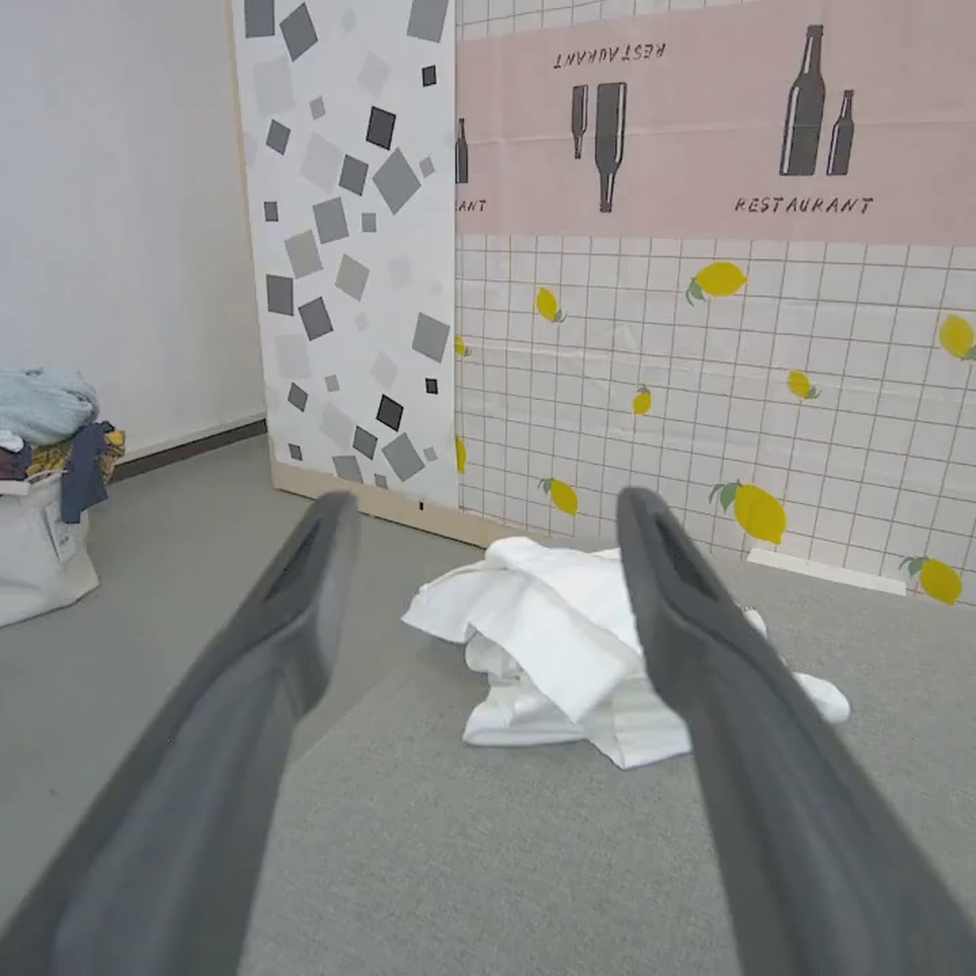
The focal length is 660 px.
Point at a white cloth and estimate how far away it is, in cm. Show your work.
Pixel: (529, 605)
Opposite edges: (495, 544), (570, 740)
Apparent size = √((570 - 495)² + (740 - 544)²) = 210 px
Real size ≈ 12.2 cm
Distance from the camera = focal length × real size / apparent size = 660 × 12.2 / 210 = 38.3 cm
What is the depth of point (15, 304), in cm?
142.8
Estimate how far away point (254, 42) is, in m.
1.27
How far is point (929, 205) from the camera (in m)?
0.83
